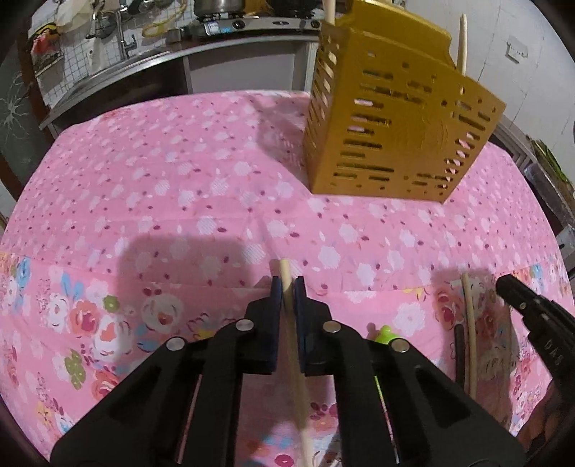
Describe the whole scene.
A table is covered with a pink floral cloth, and a mustard-yellow slotted container stands near the top with thin sticks poking out of it. A pale thin stick lies on the cloth by the black gripper fingers at the bottom, and more slender items lie to the right. Dark chairs are visible beyond the table, and another black gripper reaches in from the right edge.
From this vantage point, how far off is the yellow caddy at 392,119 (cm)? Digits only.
12.1
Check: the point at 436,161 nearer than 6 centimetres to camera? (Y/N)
N
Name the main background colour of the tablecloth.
The tablecloth is mainly pink.
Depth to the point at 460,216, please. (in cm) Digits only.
18.5
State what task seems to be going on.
Picking up thin sticks, likely to put in a container.
